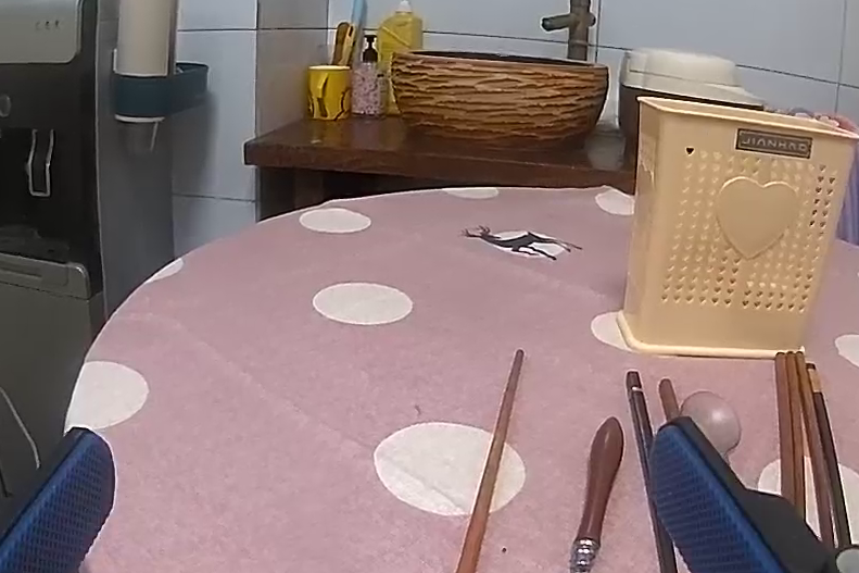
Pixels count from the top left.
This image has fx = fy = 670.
- distance camera to the basket basin at (454, 95): 39.8 in
- the basket basin at (454, 95) len: 13.6 in
- width of the basket basin at (454, 95) in scene: 5.3 in
